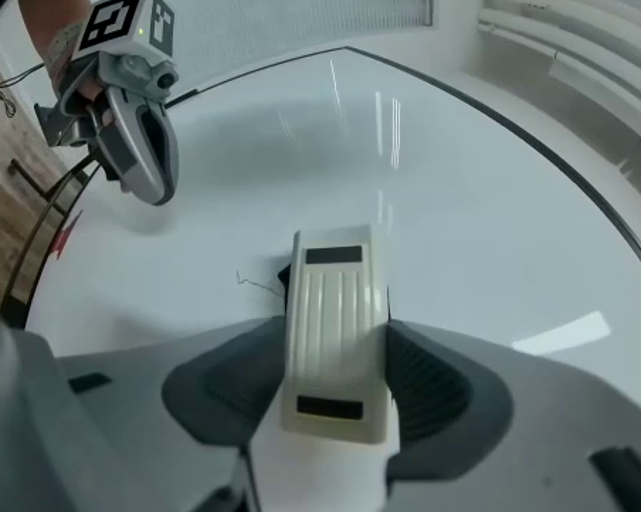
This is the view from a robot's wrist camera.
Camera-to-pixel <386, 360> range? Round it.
10 cm from the camera.
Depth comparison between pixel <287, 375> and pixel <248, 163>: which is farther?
My answer is pixel <248, 163>.
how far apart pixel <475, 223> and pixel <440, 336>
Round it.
About 13 cm apart.
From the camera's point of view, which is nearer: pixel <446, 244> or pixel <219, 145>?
Pixel <446, 244>.
